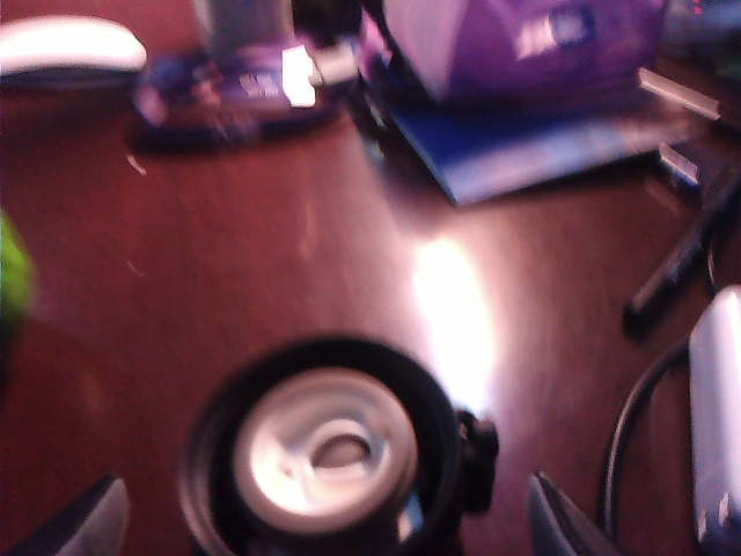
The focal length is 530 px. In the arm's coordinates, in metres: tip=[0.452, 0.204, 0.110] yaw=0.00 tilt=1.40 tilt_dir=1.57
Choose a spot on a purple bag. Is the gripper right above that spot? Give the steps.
Purple bag: at (469, 51)
Spot straight below the gripper: (329, 521)
Offset right in the picture ≈ 0.050 m
Offset up in the picture ≈ 0.226 m
Picture right, in the arm's axes = (cos(yaw), sin(yaw)) = (cos(0.00), sin(0.00)) = (1.000, 0.000)
Picture up, in the arm's axes = (-sin(yaw), cos(yaw)) = (0.000, 1.000)
Move = offset right × picture right + offset up × picture up = 0.050 × (1.000, 0.000) + 0.226 × (0.000, 1.000) = (0.050, 0.226) m
Target = tip + move = (0.452, 0.204) + (0.050, 0.226) = (0.502, 0.430) m
Length of the move = √(0.050² + 0.226²) = 0.231 m
Lined up (within 0.02 m)? 0.231 ≥ 0.02, so no
